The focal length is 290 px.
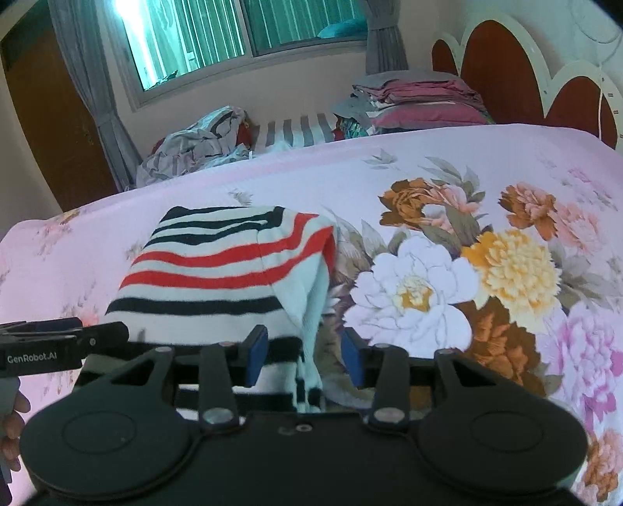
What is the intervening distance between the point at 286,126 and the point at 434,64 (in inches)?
40.24

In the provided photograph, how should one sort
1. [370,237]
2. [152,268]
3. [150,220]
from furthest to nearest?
[150,220] → [370,237] → [152,268]

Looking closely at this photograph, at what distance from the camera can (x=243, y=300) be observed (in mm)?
227

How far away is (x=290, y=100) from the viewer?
1.58 metres

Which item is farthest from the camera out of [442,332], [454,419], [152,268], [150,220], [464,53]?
[464,53]

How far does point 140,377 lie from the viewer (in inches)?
2.84

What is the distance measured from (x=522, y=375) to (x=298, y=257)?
22.2 centimetres

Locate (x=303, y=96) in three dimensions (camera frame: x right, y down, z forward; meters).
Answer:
(-0.021, -1.041, 1.575)

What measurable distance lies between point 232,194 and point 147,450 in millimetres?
435

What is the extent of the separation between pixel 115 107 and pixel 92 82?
273 millimetres

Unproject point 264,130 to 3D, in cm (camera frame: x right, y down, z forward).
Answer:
(-24.6, -77.7, 153.2)

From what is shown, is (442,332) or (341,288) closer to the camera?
(442,332)

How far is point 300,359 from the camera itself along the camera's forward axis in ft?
0.63

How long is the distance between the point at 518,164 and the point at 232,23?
1883 mm

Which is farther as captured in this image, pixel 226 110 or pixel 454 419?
pixel 226 110

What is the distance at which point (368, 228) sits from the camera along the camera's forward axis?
32.3 centimetres

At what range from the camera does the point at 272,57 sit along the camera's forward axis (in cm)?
142.2

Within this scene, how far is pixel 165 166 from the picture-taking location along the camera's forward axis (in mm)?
1193

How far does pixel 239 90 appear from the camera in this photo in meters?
1.53

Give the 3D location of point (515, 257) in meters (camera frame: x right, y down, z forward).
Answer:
(0.217, -0.009, 0.246)

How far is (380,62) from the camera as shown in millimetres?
1389

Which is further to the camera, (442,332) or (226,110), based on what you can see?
(226,110)

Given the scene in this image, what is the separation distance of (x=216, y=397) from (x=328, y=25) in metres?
2.11
